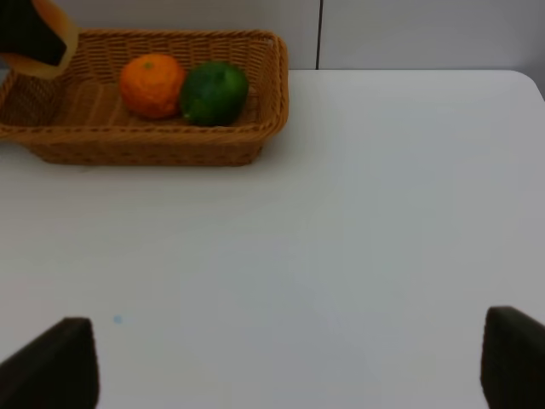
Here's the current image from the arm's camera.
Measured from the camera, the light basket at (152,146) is 0.511 m away.
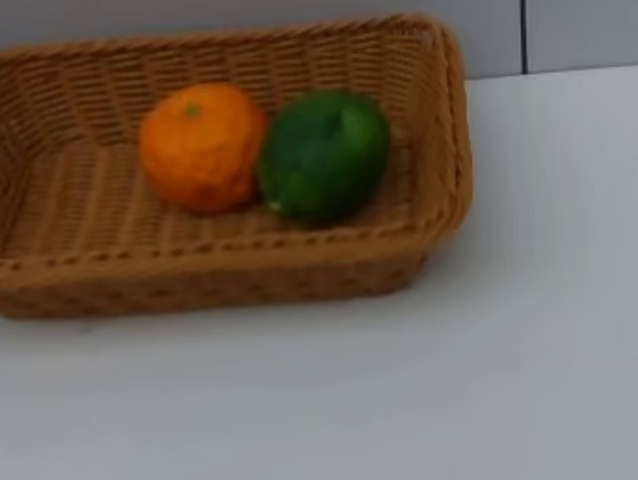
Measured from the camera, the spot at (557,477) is 0.504 m away.
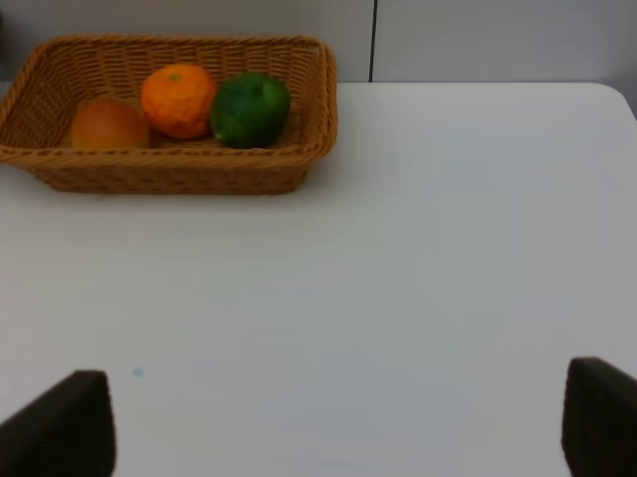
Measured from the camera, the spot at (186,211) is 0.536 m away.
